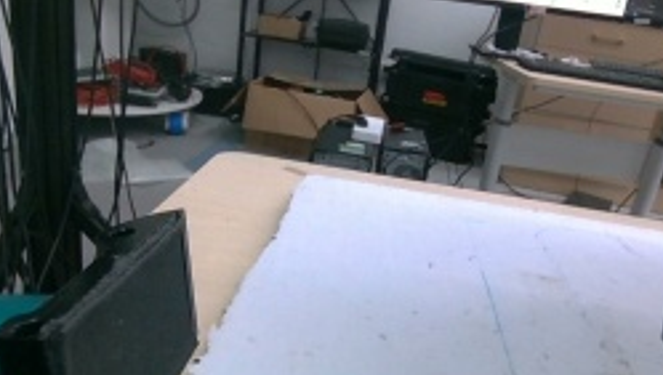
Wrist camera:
(1) am i right that the spot at pixel (568, 123) is further from camera than the spot at pixel (46, 89)
Solution: Yes
(2) What's the depth to the spot at pixel (272, 91) in m? A rough figure will do. Answer in a sentence.
Solution: The spot at pixel (272, 91) has a depth from the camera of 2.8 m.
(3) Pick the nearer of the spot at pixel (624, 41) and the spot at pixel (366, 208). Answer in a sentence.
Solution: Looking at the spot at pixel (624, 41) and the spot at pixel (366, 208), the camera sits closer to the spot at pixel (366, 208).
(4) I want to know how far the spot at pixel (294, 126) is from the camera. I need it in m. A rough figure will do. Answer in a sentence.
Solution: The z-distance from the camera to the spot at pixel (294, 126) is 2.8 m.
(5) Please report the distance between the lens and the spot at pixel (528, 67). I need it in m. A rough figure will do. Answer in a sentence.
Solution: The camera is separated from the spot at pixel (528, 67) by 1.6 m.
